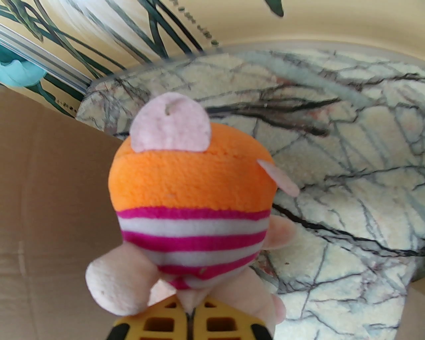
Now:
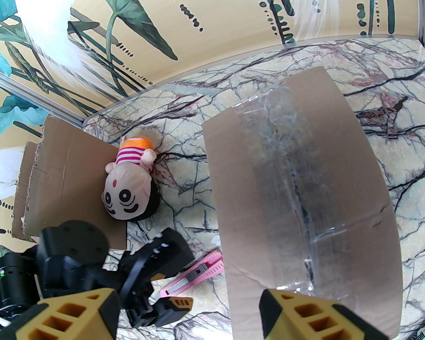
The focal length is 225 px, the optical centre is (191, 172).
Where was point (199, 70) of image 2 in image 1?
[320, 47]
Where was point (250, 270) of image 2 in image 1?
out of view
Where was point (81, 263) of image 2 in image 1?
moved
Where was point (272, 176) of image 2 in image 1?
out of view
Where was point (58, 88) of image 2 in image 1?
[57, 33]
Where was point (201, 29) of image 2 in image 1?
out of view
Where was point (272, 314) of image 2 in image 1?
on the gripper
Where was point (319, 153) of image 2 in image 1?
out of view
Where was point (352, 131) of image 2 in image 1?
out of view
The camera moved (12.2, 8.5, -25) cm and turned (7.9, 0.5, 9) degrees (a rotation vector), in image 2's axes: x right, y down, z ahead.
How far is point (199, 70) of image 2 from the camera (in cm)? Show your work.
Same point in image 1: (320, 47)
Lens distortion: too large to triangulate
Depth ≈ 49.0 cm
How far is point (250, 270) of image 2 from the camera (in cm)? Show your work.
Same point in image 1: out of view, so can't triangulate
Depth ≈ 14.2 cm
